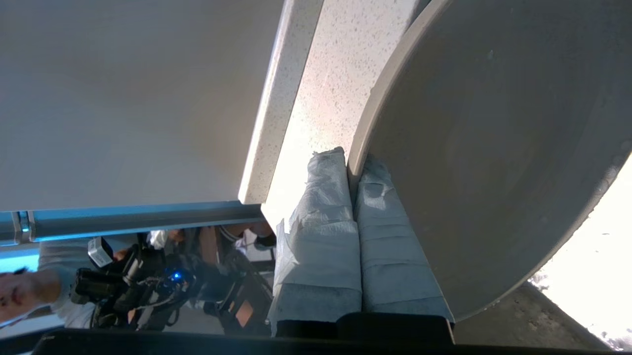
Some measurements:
The camera sees the point at (157, 280) at a depth of 650 mm.
The distance from the point at (130, 280) to the point at (165, 270) is 65 mm.
The direct distance between the point at (110, 277) and the point at (157, 280) works out to 86 mm.
The point at (130, 280) sits 626 mm from the camera.
The distance from the camera to the point at (168, 276) comes out to 659 mm.
The camera sees the point at (155, 241) at a depth of 644 mm.
